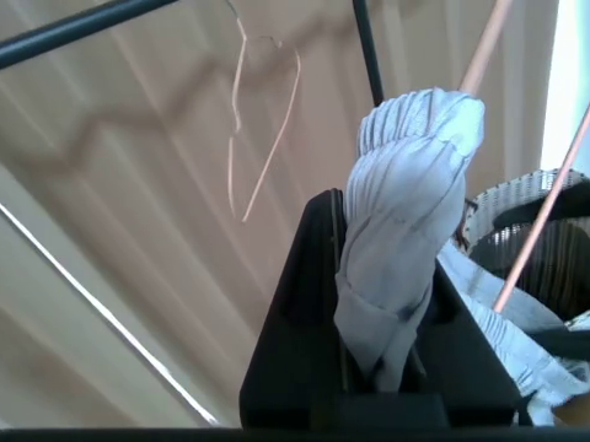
- How much farther away does the surface at (582, 31) sit than the surface at (288, 141) (inches)?
- about 9.2 inches
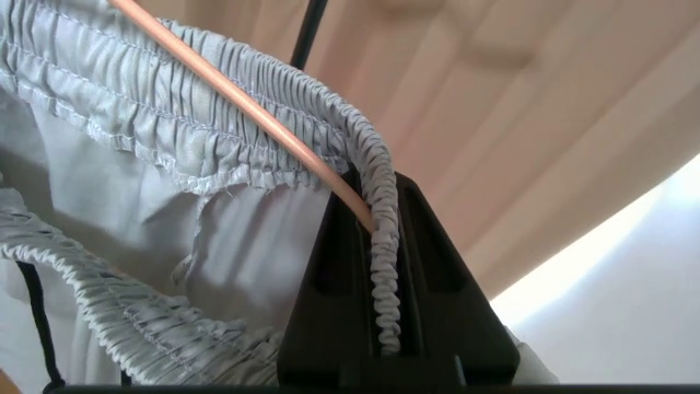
- How much farther away does the surface at (608, 246) sit than the surface at (356, 23) (inches)?
- about 6.8 inches
